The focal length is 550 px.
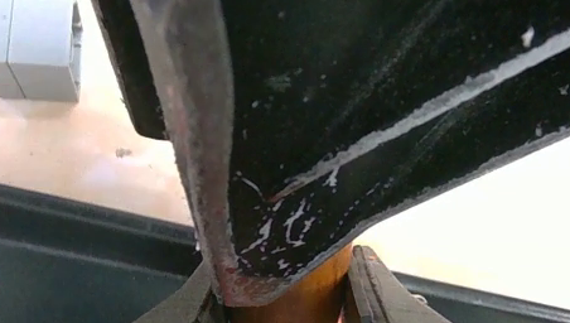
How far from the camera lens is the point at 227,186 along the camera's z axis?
6.8cm

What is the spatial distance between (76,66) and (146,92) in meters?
0.11

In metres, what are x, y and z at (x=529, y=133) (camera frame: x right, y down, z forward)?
(0.033, -0.004, 0.073)

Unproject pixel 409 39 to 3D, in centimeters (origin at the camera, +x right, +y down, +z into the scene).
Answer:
(1.4, -1.4, 6.2)

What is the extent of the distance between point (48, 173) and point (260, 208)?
0.506 ft

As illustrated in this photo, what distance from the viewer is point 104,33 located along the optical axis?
0.10 m

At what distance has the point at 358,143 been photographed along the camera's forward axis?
0.07 metres

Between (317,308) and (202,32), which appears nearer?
(202,32)

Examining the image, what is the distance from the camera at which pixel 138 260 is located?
202mm

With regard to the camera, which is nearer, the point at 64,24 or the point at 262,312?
the point at 262,312

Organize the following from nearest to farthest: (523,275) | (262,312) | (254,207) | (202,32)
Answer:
(202,32) < (254,207) < (262,312) < (523,275)

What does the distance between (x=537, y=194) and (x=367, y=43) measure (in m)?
0.22

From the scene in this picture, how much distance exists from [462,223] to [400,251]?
0.110 feet

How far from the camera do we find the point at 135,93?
0.11 meters

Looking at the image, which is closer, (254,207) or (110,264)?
(254,207)

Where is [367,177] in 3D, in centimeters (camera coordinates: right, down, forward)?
(1.3, 0.2, 8.3)

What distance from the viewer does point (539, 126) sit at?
2.82 inches

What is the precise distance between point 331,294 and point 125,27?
2.81 inches

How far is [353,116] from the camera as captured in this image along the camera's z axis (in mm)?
67

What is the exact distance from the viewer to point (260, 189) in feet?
0.24

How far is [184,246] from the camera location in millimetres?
191

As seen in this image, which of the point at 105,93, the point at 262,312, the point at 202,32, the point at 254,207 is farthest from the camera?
the point at 105,93

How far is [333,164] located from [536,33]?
0.03 m
